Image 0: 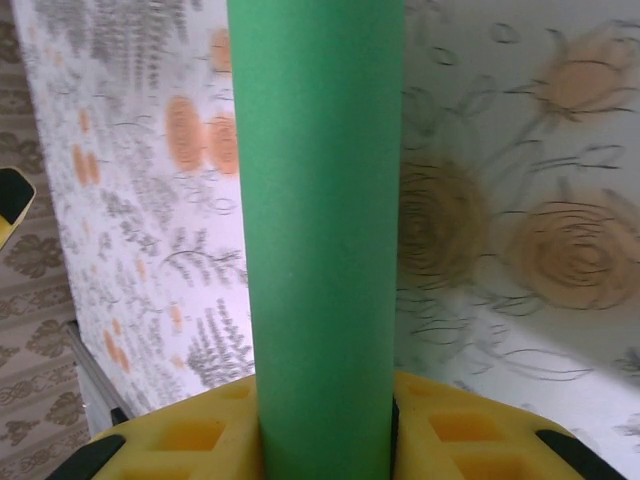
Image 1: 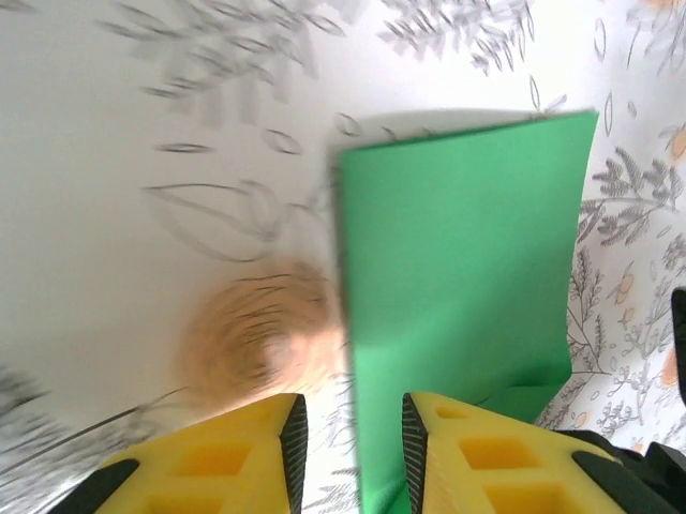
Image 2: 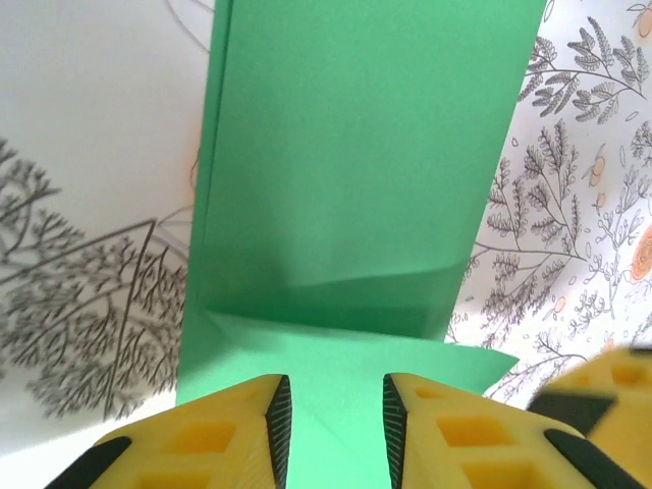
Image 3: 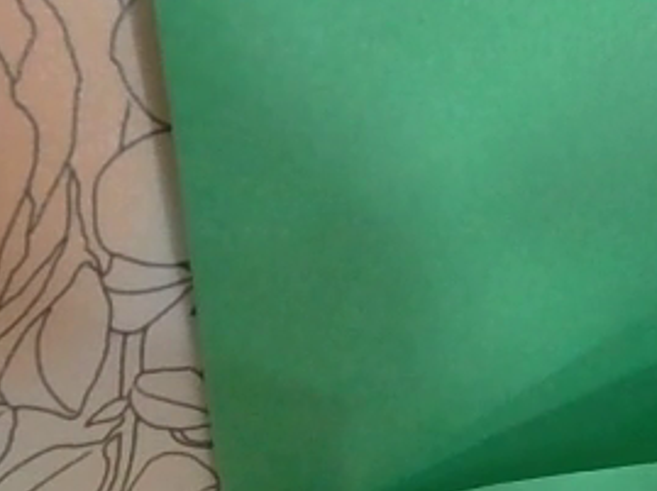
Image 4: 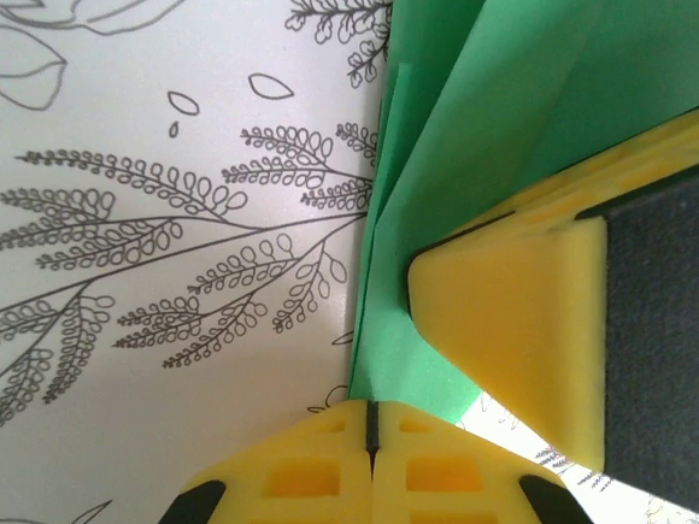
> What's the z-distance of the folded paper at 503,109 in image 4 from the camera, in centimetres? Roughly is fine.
9
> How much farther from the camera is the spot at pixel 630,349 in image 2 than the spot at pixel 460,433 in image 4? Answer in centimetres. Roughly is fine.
6
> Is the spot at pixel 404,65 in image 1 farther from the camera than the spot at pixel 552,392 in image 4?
Yes
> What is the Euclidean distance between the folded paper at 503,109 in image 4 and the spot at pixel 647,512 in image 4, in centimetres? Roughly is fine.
16
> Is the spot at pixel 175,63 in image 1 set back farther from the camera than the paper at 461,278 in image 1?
No
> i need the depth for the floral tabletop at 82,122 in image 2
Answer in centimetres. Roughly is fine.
7
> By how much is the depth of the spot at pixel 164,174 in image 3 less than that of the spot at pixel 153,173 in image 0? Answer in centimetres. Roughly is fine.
18
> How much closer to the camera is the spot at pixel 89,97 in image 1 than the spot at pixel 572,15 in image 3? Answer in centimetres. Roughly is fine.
2
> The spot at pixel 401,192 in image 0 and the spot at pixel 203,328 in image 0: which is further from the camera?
spot at pixel 203,328 in image 0
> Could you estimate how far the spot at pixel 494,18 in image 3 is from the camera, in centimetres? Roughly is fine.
8
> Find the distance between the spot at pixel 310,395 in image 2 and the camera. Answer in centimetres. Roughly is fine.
12
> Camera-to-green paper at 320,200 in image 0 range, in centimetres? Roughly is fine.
5
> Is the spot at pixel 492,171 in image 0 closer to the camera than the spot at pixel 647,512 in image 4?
Yes
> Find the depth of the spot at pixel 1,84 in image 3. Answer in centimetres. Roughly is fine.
6
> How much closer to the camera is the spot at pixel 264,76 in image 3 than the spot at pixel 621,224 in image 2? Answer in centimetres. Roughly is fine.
14
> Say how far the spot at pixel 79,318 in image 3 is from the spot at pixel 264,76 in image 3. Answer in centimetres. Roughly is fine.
2
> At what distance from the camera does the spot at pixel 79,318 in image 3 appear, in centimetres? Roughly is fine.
7
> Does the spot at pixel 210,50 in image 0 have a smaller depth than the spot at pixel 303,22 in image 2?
No
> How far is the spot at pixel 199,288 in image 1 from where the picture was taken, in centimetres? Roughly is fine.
9
